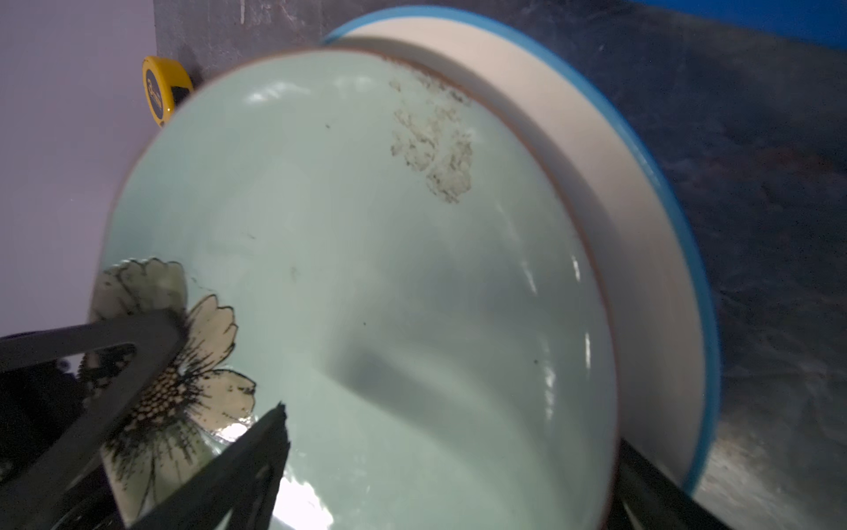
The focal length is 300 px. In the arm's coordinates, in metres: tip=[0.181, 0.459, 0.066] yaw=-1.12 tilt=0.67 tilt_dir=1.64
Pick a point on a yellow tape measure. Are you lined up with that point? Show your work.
Yellow tape measure: at (169, 87)
Spot straight below the gripper: (430, 419)
Gap right in the picture ≈ -0.272 m
Gap up in the picture ≈ 0.140 m
Picture right, in the arm's axes = (cos(yaw), sin(yaw)) = (cos(-1.12), sin(-1.12)) = (0.436, -0.900)
Picture up, in the arm's axes = (-sin(yaw), cos(yaw)) = (0.900, 0.436)
Move = gap right · picture right + gap up · picture up = -0.272 · (0.436, -0.900) + 0.140 · (0.900, 0.436) = (0.007, 0.306) m
Goal = tip + move = (0.181, 0.459) + (0.007, 0.306) = (0.188, 0.765) m
Length of the move = √(0.007² + 0.306²) = 0.306 m
Lined up (within 0.02 m)? 0.306 ≥ 0.02, so no
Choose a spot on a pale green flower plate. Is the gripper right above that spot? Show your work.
Pale green flower plate: at (339, 214)
Spot straight below the gripper: (430, 419)
Gap right in the picture ≈ -0.039 m
Gap up in the picture ≈ 0.060 m
Picture right, in the arm's axes = (cos(yaw), sin(yaw)) = (cos(-1.12), sin(-1.12)) = (0.436, -0.900)
Picture up, in the arm's axes = (-sin(yaw), cos(yaw)) = (0.900, 0.436)
Move = gap right · picture right + gap up · picture up = -0.039 · (0.436, -0.900) + 0.060 · (0.900, 0.436) = (0.037, 0.061) m
Goal = tip + move = (0.181, 0.459) + (0.037, 0.061) = (0.218, 0.520) m
Length of the move = √(0.037² + 0.061²) = 0.071 m
Lined up (within 0.02 m)? 0.071 ≥ 0.02, so no
